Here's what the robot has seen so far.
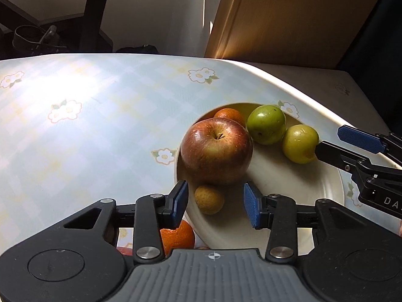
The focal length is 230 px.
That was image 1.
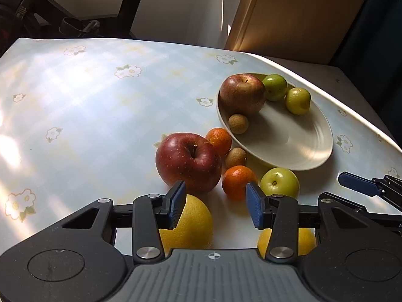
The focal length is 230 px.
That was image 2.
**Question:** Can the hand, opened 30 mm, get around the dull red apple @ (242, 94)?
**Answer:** No.

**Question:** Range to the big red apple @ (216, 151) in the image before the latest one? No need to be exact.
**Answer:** Estimated at 184 mm.

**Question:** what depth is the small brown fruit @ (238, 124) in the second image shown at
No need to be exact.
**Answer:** 298 mm.

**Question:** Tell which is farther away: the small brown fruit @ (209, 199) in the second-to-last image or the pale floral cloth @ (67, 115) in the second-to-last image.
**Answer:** The pale floral cloth is more distant.

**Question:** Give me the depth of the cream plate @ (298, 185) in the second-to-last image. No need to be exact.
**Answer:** Close to 249 mm.

